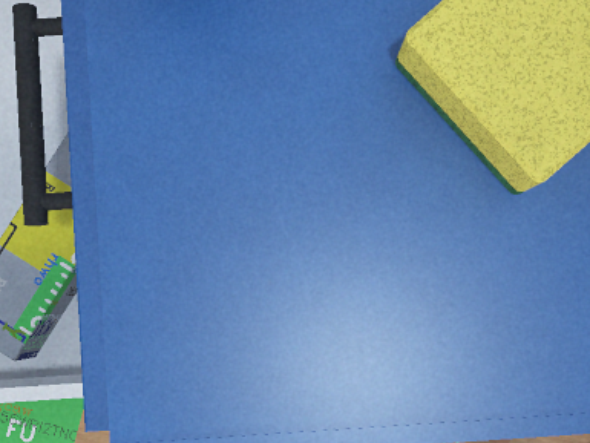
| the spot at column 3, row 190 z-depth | 511 millimeters |
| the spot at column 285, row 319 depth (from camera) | 290 millimeters |
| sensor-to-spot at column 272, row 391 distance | 287 millimeters |
